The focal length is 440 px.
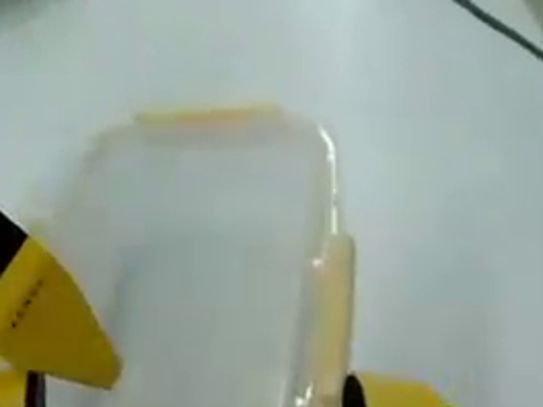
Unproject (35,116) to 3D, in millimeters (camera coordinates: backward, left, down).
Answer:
(-306, 185, -69)

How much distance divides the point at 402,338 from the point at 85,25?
390 millimetres

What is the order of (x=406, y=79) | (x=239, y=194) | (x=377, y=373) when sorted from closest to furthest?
(x=377, y=373), (x=239, y=194), (x=406, y=79)

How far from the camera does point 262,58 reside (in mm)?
301

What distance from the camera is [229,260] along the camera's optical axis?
0.701 ft

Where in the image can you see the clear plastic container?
(198, 297)

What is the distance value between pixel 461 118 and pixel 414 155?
0.044m

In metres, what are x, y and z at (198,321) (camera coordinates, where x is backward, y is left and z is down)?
(-0.197, 0.033, 0.055)

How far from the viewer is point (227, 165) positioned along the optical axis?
24.8 centimetres

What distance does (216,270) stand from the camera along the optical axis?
0.693 feet

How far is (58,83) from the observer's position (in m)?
0.328

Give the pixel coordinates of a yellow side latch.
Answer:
[332,317]

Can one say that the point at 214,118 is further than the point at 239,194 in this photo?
Yes

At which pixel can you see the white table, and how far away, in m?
[445, 112], 0.248 m

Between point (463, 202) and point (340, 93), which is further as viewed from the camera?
point (340, 93)

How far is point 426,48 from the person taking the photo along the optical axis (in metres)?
0.284

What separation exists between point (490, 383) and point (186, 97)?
24.9cm

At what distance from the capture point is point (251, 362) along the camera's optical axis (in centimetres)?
18.3

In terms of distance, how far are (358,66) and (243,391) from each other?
0.213 m

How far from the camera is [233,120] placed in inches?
10.56
